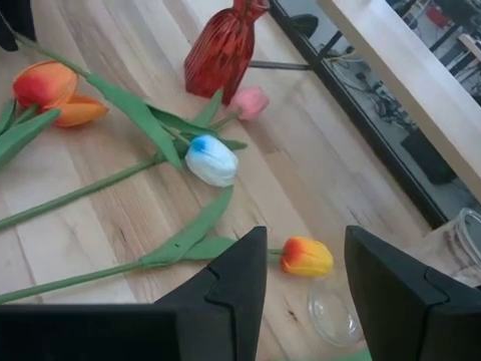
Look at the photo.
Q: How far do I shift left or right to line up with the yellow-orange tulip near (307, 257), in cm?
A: 1.5 centimetres right
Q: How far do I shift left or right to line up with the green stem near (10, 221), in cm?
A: 16.6 centimetres left
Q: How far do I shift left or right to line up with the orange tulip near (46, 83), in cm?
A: 16.8 centimetres left
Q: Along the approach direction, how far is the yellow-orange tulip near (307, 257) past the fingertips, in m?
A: 0.130 metres
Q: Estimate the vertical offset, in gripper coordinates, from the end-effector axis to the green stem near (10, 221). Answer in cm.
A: 3.2 centimetres down
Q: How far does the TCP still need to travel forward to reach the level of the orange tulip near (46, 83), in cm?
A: 13.4 centimetres
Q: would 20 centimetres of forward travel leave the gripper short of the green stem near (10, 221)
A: no
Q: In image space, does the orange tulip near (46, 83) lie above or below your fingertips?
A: above
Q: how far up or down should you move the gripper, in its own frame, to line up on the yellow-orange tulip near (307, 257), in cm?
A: 9.5 centimetres down
